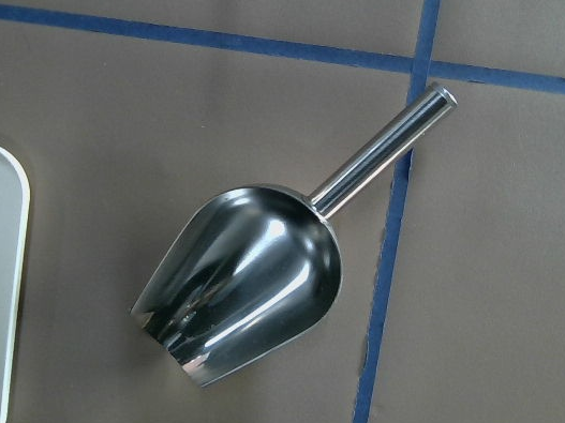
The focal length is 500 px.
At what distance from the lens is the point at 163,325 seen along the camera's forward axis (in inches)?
12.73

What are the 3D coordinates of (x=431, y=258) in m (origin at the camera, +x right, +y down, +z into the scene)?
(0.098, 0.031, 0.330)

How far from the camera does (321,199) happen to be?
284 millimetres

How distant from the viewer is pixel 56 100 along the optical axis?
32.7cm

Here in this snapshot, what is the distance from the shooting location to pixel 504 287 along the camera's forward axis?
0.330 metres

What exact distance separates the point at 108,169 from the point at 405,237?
0.203 m

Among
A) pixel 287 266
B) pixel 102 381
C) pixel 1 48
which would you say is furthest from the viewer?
pixel 102 381

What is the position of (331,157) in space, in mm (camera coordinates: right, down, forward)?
(32, -35, 324)

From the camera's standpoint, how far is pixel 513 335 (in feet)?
1.097

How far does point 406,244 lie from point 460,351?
0.081m

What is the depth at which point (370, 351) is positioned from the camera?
1.113 ft

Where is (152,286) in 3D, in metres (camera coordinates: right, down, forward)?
(-0.084, 0.048, 0.320)

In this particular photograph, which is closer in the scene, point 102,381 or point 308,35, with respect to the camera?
point 308,35

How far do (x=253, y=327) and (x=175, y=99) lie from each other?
6.16 inches

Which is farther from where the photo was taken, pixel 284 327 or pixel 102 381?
pixel 102 381

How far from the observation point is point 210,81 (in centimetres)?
32.1

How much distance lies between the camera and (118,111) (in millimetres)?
326

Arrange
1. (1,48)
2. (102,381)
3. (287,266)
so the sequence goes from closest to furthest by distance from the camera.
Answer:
(287,266) → (1,48) → (102,381)

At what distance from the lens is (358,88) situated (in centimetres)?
31.8

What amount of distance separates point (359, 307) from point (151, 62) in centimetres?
21.4

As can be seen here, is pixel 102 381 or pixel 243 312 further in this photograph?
pixel 102 381

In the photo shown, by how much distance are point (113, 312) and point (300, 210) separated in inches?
6.16
